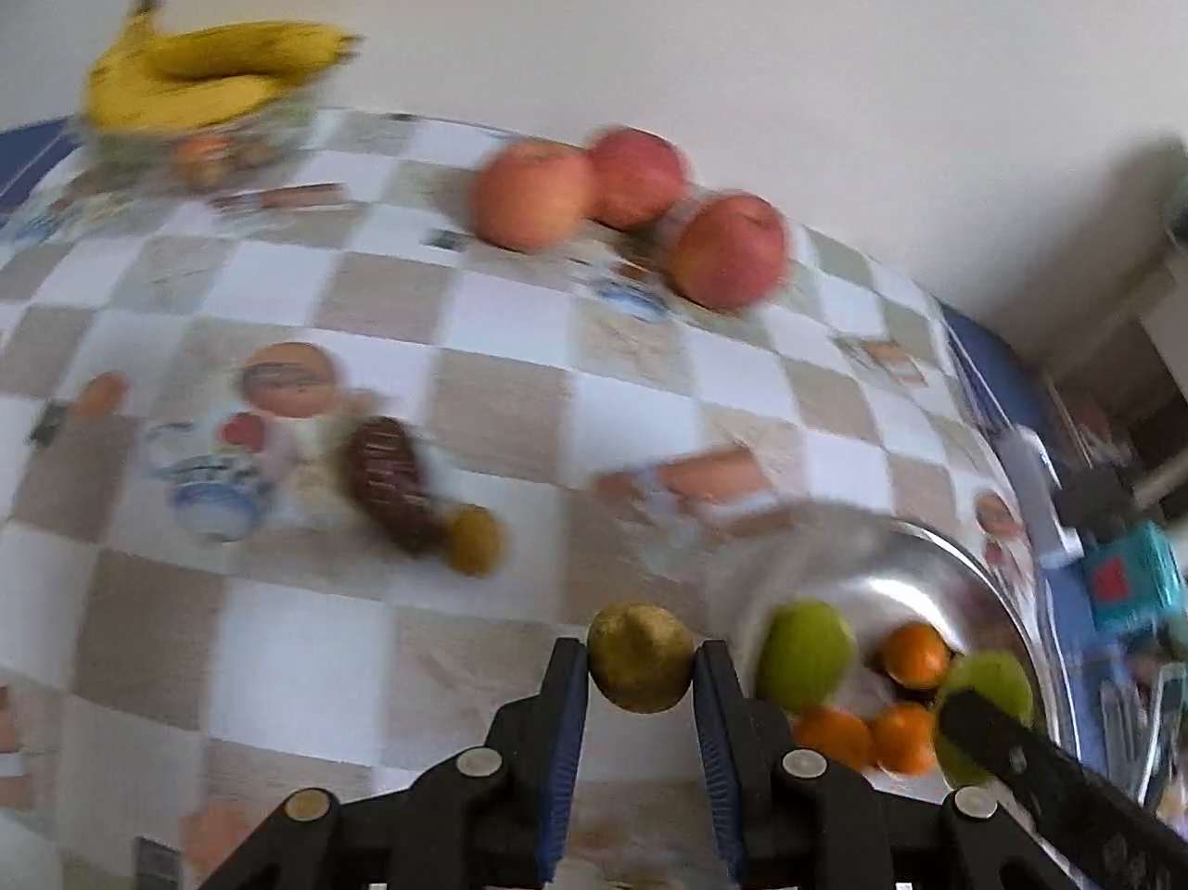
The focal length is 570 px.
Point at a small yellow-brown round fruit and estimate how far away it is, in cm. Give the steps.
Position in the image: (641, 649)
Edge pixels: (631, 711), (646, 604)
Size in the image = √((646 − 631)² + (711 − 604)²) = 108 px
Physical size ≈ 2.3 cm
Depth = focal length × physical size / size in the image = 570 × 2.3 / 108 = 12.1 cm
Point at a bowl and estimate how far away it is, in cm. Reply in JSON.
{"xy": [883, 570], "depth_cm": 28.3}
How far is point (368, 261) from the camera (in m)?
0.260
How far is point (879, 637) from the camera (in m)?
0.274
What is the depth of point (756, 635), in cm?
21.2
